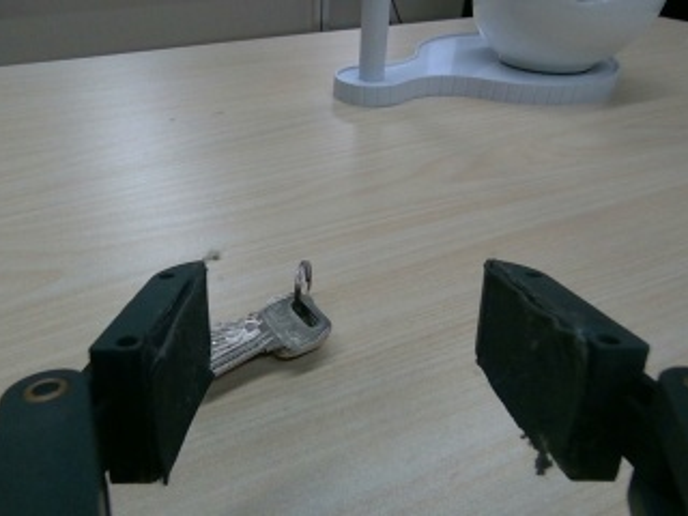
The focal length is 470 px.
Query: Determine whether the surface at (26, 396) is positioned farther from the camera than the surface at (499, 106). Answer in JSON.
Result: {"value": false}
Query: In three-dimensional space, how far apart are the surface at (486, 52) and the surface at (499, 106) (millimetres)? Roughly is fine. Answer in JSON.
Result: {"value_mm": 83}
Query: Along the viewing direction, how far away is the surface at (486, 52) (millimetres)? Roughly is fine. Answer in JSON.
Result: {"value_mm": 424}
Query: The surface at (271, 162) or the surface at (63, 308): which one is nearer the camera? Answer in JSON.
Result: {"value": "surface at (63, 308)"}
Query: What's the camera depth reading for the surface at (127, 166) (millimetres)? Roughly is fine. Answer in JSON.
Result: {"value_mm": 264}
